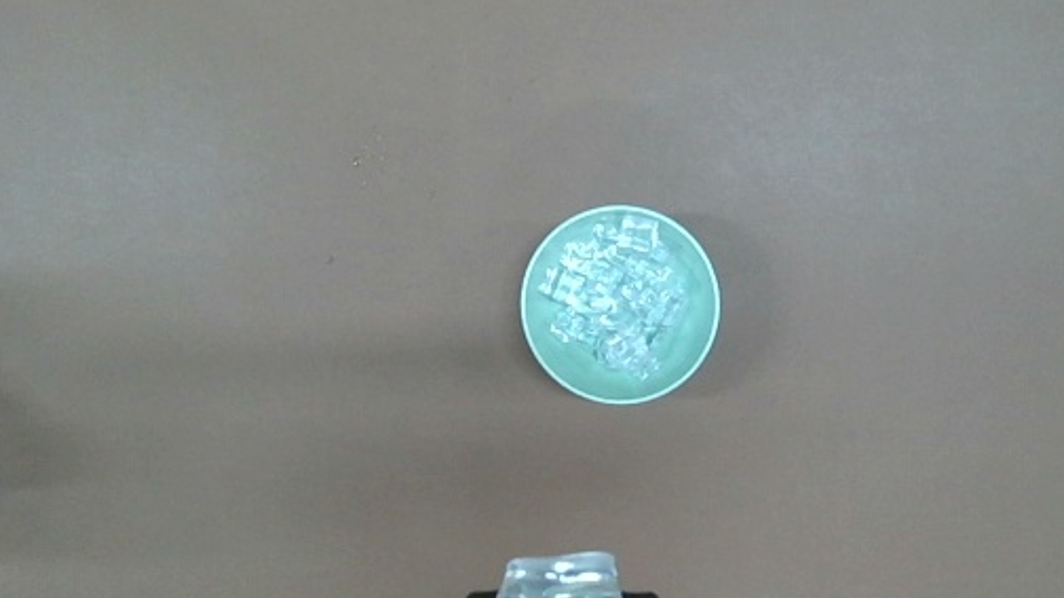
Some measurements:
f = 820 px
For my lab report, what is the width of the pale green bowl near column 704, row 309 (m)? My estimate is 0.137 m.
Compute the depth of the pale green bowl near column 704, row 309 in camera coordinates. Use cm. Estimated at 55.8 cm.
